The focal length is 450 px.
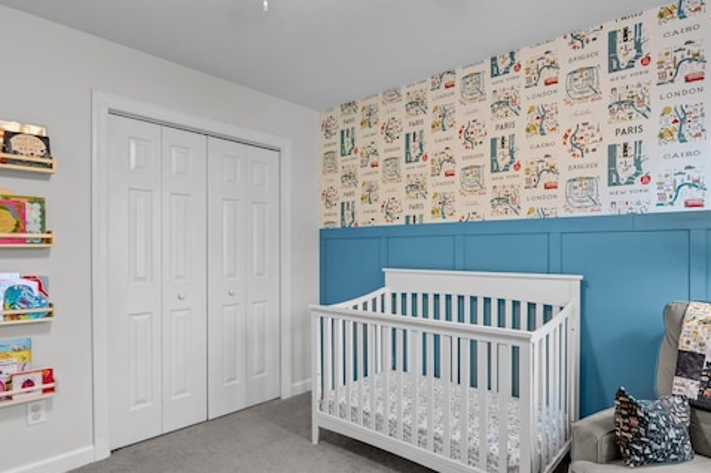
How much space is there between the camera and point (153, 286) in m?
2.91

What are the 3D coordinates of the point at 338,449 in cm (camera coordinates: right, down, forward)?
(-9, 124, 257)

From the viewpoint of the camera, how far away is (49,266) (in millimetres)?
2470

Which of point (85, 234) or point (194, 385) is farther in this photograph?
point (194, 385)

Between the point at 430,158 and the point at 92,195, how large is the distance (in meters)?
2.01

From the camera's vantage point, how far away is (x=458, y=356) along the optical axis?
2.72m

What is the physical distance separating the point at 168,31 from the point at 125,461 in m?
2.34

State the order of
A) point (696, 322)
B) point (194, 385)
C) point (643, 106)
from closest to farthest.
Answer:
point (696, 322), point (643, 106), point (194, 385)

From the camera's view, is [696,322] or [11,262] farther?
[11,262]

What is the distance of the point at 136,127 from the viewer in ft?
9.44

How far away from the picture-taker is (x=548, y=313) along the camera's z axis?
2.42 m

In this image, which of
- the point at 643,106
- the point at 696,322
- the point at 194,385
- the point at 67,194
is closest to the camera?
the point at 696,322

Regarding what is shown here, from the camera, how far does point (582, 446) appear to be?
5.07 feet

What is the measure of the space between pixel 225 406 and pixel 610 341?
2.53 m

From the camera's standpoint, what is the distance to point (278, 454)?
8.34ft

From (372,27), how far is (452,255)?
1412mm

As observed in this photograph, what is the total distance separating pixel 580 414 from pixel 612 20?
6.74ft

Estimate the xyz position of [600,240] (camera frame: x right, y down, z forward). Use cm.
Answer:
(129, 2, 226)

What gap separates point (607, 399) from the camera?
219 centimetres

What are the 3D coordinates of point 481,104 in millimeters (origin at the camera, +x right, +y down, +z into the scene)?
(787, -809, 2786)

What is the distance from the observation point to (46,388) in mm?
2367

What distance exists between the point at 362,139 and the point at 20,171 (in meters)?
2.08

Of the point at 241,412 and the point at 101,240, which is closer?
the point at 101,240
